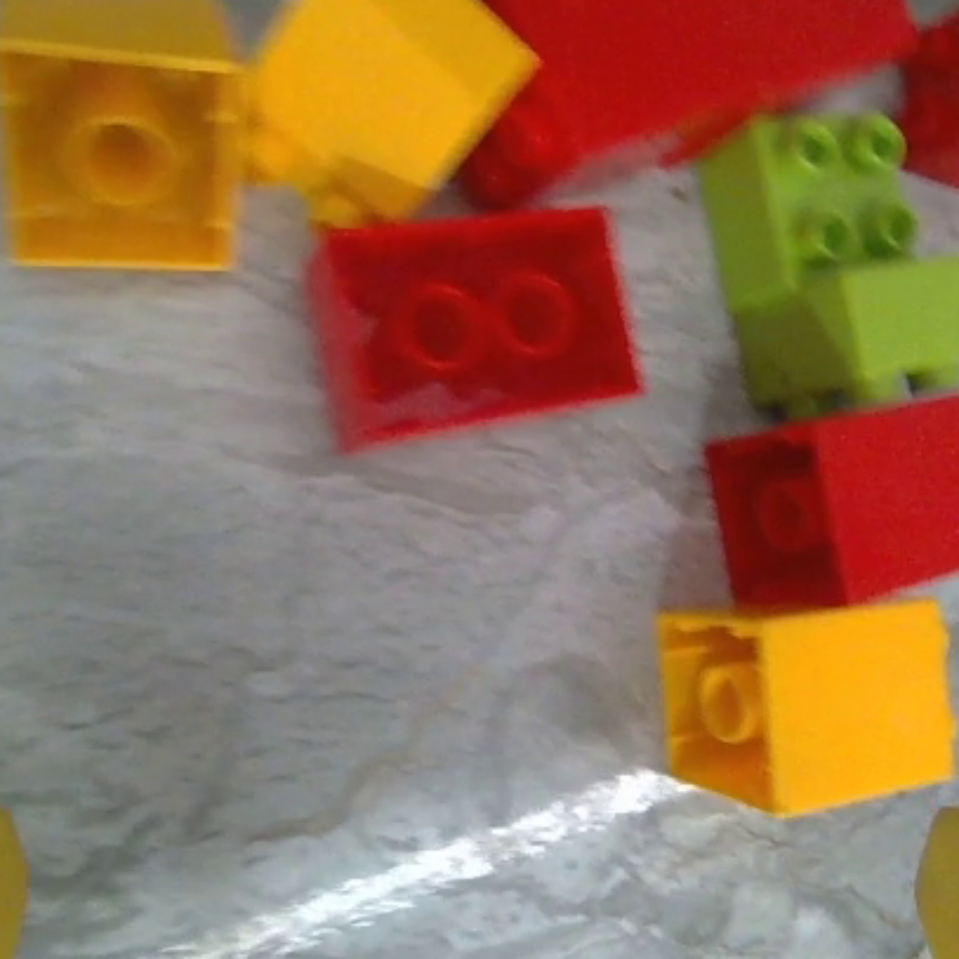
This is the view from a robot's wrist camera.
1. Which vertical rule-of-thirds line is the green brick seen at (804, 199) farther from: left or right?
Left
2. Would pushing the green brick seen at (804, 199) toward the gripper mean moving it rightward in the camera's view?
No
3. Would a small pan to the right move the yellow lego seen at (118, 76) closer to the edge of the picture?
Yes
